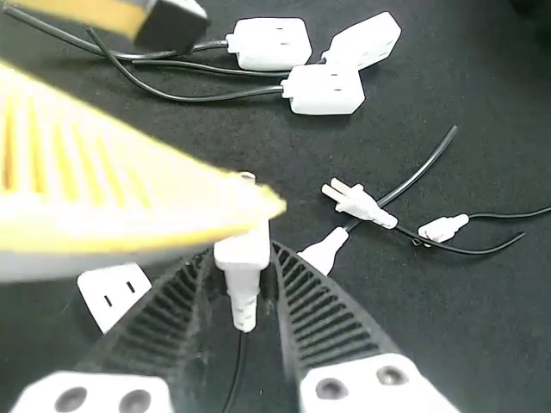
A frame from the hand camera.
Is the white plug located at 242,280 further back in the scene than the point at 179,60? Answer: No
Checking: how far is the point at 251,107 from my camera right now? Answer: 26.3 centimetres
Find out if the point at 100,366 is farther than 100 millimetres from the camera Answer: No
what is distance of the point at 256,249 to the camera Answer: 10.7 centimetres
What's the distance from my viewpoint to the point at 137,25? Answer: 9.8 centimetres
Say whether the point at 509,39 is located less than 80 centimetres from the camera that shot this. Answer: Yes
